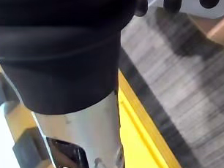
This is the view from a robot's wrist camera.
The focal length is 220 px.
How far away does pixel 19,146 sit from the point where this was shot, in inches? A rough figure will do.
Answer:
approx. 26 in
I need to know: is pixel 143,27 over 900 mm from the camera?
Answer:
no
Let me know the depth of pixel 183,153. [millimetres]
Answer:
approx. 662 mm
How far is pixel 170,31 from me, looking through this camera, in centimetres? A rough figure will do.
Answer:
approx. 65 cm
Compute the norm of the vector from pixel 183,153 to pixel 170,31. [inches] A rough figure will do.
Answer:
approx. 15 in
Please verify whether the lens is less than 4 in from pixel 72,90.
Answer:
yes
